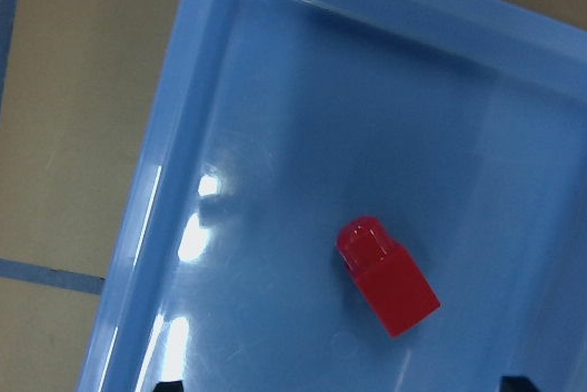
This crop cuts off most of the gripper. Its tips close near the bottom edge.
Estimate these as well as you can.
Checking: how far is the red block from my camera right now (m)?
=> About 0.248 metres.
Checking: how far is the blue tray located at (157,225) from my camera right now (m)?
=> About 0.246 metres.
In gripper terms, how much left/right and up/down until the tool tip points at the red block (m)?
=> 0.030 metres to the right, 0.012 metres up.
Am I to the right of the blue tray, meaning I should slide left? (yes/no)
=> Yes.
